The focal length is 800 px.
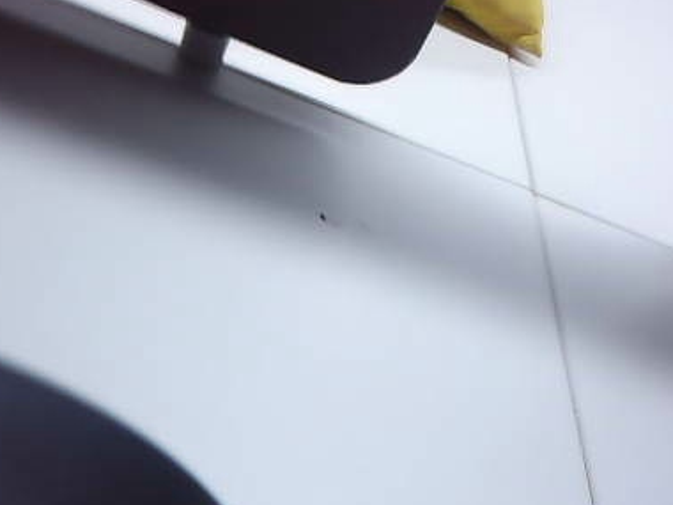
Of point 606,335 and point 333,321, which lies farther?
point 606,335

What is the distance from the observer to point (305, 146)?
0.413 meters

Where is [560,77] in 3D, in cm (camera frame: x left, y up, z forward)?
(-17.0, 13.3, 61.9)

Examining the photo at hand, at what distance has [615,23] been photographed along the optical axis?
77.7cm

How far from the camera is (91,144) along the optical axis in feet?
1.142

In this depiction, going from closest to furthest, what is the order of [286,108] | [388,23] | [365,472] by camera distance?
1. [365,472]
2. [388,23]
3. [286,108]

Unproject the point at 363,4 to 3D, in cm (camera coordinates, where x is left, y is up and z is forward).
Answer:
(-1.3, 12.0, 39.2)

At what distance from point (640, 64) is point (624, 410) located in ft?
1.484

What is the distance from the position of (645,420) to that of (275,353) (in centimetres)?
17.0

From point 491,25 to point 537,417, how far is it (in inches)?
14.34

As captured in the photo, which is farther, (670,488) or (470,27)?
(470,27)

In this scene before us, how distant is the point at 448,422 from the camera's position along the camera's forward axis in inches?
12.01

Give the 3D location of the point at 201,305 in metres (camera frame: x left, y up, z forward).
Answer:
(0.051, -0.020, 0.301)

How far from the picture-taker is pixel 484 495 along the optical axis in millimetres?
285

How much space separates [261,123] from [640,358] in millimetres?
218

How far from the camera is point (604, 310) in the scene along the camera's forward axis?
40.4cm

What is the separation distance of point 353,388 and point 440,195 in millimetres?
159

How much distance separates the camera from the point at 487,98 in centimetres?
54.1

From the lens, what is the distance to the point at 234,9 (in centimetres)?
40.0

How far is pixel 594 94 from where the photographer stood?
62.0 cm

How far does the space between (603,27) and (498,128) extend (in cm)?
30.5

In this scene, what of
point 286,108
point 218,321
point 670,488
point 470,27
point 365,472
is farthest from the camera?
point 470,27

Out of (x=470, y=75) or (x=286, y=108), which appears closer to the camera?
(x=286, y=108)
